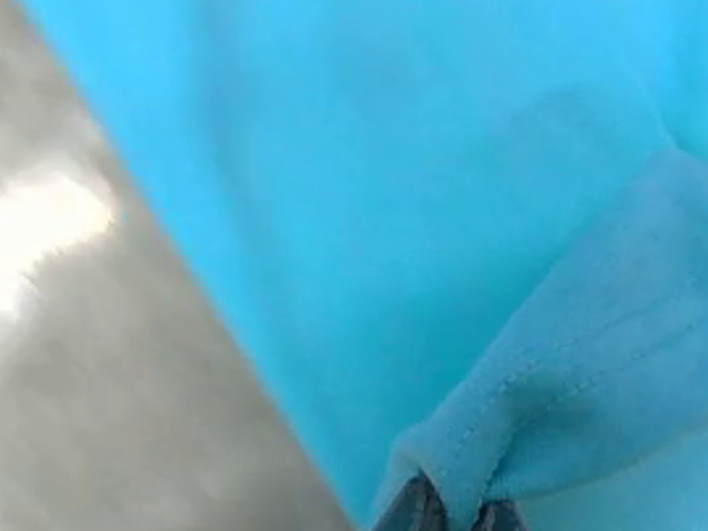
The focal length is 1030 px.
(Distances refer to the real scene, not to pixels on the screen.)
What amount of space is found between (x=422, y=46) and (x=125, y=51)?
6.2 centimetres

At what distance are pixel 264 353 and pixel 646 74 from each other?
0.108m

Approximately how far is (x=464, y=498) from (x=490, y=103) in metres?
0.122

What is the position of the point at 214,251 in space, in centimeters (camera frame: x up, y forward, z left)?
(0.2, 22.4, 2.8)

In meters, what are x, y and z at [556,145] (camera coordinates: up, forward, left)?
(0.027, 0.234, -0.046)

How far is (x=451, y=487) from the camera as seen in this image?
0.134 m

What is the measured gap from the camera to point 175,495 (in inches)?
8.79

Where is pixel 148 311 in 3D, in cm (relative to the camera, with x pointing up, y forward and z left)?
(-1.0, 22.4, 4.2)

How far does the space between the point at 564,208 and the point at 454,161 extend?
2.7 centimetres

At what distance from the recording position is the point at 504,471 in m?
0.138

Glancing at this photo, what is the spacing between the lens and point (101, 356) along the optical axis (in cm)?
22.3

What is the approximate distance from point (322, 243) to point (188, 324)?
0.033 metres

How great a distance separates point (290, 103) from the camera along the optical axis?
8.94 inches

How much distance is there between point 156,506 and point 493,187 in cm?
10.1

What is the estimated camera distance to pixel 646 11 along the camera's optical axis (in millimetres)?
239

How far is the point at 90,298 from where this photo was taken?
22.3cm

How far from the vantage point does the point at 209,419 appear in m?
0.225

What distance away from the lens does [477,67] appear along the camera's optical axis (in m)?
0.232
